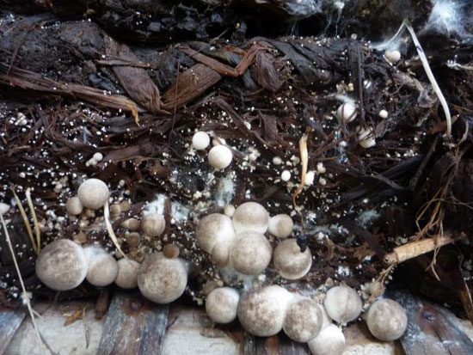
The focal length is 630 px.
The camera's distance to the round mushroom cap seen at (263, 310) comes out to 280 mm.
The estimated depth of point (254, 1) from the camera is 293 mm.
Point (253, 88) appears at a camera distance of 288 mm.
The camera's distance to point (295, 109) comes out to 292 mm.
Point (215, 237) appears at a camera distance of 284 mm.
